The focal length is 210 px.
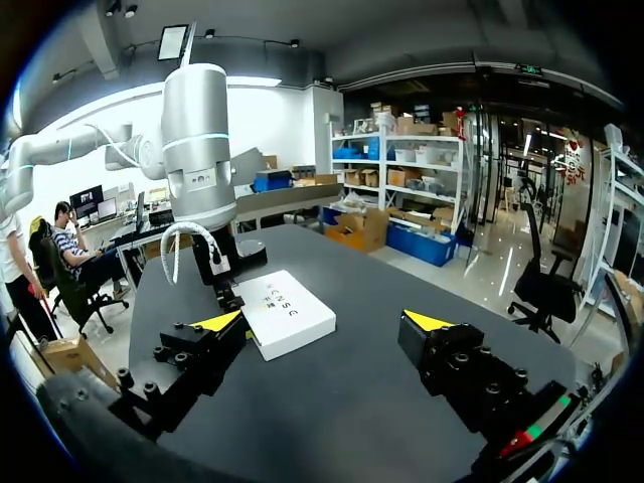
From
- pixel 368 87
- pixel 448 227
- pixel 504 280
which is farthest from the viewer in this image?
pixel 368 87

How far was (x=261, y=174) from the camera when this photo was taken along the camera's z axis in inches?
93.53

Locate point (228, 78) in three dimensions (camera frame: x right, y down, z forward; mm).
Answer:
(-1457, -2484, 2267)

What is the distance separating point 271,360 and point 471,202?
2.778 metres

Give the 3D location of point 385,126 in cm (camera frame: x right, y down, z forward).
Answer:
(87.3, -165.5, 261.9)

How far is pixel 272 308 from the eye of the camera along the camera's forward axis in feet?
1.197

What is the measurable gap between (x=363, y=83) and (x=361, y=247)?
3165 mm

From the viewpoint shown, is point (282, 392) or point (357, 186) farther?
point (357, 186)

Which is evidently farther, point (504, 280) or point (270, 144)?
point (270, 144)

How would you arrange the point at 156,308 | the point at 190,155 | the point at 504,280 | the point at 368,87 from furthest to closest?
1. the point at 368,87
2. the point at 504,280
3. the point at 156,308
4. the point at 190,155

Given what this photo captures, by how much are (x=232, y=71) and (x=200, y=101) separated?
349.8 centimetres

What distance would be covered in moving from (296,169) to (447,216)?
8.362ft

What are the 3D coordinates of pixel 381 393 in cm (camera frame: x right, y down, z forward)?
(7.9, 21.1, 23.2)

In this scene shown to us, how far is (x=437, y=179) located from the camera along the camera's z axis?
2.355 metres

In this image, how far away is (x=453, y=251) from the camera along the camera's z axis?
2145mm

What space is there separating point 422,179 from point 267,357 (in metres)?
2.834

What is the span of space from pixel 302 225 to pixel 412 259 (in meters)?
1.520

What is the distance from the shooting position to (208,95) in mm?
193

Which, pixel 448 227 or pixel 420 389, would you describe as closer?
pixel 420 389

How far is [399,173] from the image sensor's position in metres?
2.659

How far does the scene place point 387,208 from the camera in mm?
2994

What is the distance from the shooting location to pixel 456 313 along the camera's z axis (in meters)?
0.370

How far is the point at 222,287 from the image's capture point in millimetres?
278
